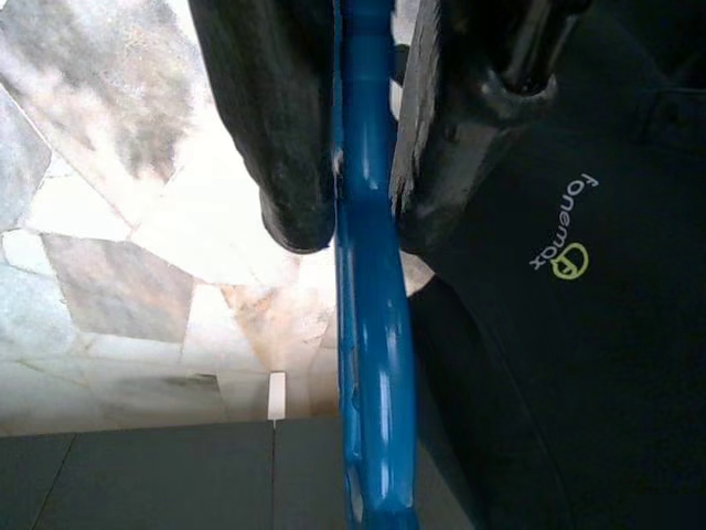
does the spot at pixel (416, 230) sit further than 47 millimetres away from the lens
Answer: yes
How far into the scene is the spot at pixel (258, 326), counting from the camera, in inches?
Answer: Estimated at 40.9 inches.
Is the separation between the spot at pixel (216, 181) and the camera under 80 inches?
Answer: yes
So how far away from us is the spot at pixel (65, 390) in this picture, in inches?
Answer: Somewhere near 42.5 inches.
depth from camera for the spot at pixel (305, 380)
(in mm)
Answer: The depth is 1161 millimetres.
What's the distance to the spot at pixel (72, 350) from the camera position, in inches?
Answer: It's 40.0 inches away.
